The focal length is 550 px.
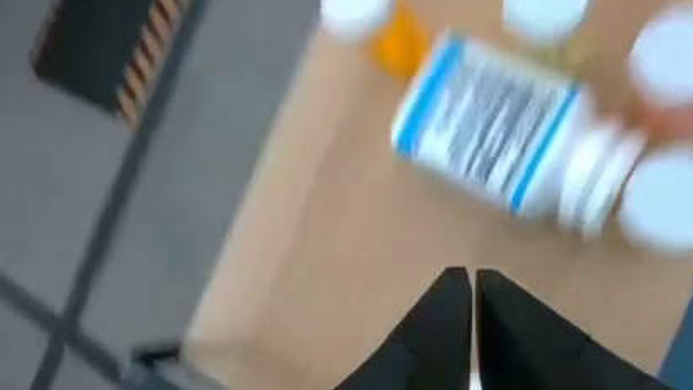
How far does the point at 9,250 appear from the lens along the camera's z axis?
1822mm

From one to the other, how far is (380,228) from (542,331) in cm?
16.7

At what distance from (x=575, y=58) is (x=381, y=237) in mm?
110

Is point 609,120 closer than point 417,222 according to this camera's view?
Yes

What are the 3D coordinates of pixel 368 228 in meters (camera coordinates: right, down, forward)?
(0.010, 0.015, 0.242)

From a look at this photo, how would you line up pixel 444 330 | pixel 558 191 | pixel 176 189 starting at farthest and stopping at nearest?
pixel 176 189 → pixel 558 191 → pixel 444 330

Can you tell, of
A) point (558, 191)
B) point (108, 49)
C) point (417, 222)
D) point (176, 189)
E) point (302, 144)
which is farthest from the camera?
point (108, 49)

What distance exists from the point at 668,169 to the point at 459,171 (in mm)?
69

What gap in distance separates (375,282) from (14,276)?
1871mm

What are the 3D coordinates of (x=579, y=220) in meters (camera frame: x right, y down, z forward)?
(0.079, 0.009, 0.177)

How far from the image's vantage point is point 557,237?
20.5 centimetres

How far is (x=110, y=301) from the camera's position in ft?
5.313

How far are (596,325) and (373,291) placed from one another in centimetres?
9.2

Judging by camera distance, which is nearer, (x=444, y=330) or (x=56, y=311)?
(x=444, y=330)

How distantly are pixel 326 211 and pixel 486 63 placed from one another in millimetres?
102

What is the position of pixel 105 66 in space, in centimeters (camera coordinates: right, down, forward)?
(-70.3, -37.9, 172.3)

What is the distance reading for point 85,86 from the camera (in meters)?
1.750

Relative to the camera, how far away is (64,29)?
1814 millimetres

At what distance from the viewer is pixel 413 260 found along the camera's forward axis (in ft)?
0.757

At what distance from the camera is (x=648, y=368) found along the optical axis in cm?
18.6

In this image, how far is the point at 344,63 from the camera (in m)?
0.256

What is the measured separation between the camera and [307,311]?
25.0 centimetres
